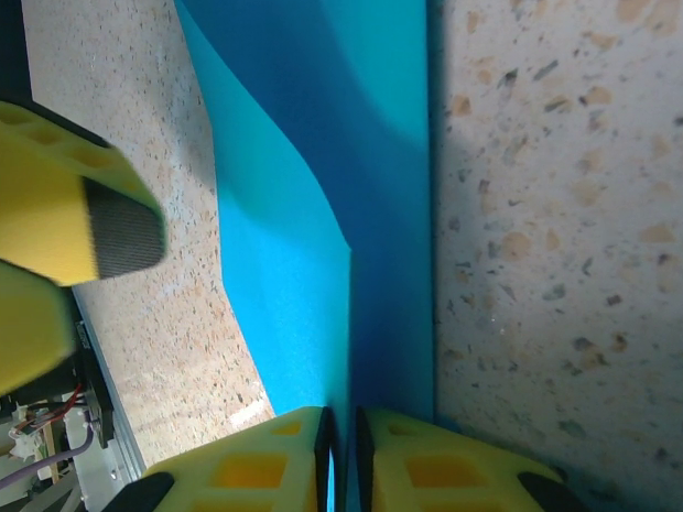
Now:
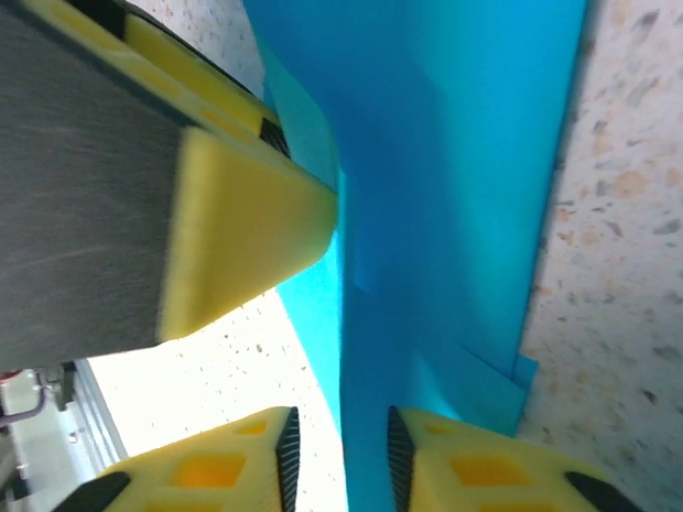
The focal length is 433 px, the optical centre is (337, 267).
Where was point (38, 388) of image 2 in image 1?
[86, 425]
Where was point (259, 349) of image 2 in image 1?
[240, 399]
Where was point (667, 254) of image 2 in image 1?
[558, 321]
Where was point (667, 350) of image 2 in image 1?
[570, 425]
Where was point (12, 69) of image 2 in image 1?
out of view
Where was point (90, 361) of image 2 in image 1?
[122, 402]
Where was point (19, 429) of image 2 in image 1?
[78, 463]
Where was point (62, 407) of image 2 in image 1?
[104, 445]
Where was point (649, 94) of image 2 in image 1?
[520, 152]
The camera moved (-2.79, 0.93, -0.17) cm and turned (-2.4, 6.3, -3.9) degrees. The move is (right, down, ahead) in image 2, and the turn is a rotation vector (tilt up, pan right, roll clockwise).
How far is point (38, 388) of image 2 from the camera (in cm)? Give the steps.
Match in image 1: (86, 425)
Lens distortion: small
Corrected for the turn = (86, 425) rotated by (2.4, -6.3, 3.9) degrees = (11, 396)
Disparity in x = 11 − 38 = -27 px
Pixels from centre = 11 − 337 = -326 px
Depth = (focal length × move right − pixels from centre × move ahead) / disparity = (433 × (-2.79) − (-326) × (-0.17)) / (-27) = (-1208.07 − 55.42) / (-27) = -1263.49 / (-27) = 46.8 cm
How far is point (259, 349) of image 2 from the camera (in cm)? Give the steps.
Match in image 1: (240, 399)
Lens distortion: small
Corrected for the turn = (240, 399) rotated by (2.4, -6.3, 3.9) degrees = (182, 375)
Disparity in x = 182 − 259 = -77 px
Pixels from centre = 182 − 337 = -155 px
Depth = (focal length × move right − pixels from centre × move ahead) / disparity = (433 × (-2.79) − (-155) × (-0.17)) / (-77) = (-1208.07 − 26.35) / (-77) = -1234.42 / (-77) = 16.0 cm
